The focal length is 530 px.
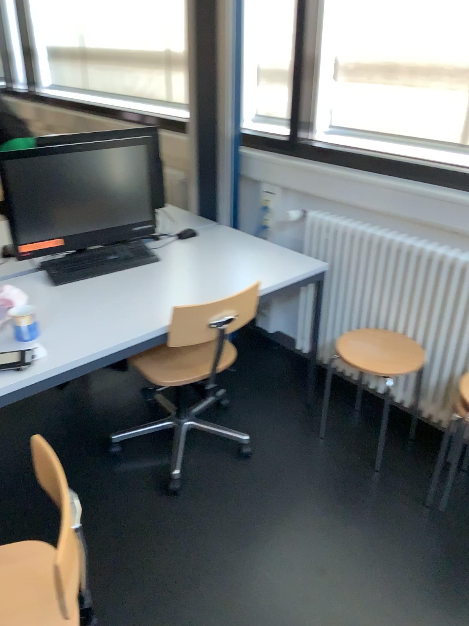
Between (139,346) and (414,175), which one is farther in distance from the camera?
(414,175)

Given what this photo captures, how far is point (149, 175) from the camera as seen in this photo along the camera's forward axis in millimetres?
2184

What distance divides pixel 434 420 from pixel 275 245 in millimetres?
1119

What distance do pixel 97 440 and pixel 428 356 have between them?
146 cm

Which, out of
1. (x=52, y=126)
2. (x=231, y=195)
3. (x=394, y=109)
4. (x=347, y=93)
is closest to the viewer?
(x=394, y=109)

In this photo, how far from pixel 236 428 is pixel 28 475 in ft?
2.88

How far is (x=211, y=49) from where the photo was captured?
7.64 ft

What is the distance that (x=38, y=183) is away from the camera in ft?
6.16

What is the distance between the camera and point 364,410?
8.14 ft

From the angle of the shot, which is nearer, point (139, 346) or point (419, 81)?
point (139, 346)

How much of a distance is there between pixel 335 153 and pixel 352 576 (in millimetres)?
1734

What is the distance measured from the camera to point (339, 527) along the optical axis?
6.22 ft

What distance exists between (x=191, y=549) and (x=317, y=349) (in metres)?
1.19

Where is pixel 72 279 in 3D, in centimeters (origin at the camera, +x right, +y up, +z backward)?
(-62, 13, -201)

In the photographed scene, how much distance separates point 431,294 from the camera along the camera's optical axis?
209 centimetres

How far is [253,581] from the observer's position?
5.57ft

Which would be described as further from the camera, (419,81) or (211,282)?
(419,81)

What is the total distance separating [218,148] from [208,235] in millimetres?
409

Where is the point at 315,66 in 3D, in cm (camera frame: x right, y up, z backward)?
(40, 121, -258)

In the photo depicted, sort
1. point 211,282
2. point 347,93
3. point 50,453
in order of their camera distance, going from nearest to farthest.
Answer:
point 50,453 → point 211,282 → point 347,93

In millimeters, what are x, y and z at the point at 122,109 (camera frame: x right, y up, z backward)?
(-803, 1459, -3744)

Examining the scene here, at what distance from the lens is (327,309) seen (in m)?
2.52

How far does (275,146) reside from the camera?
2.62 m
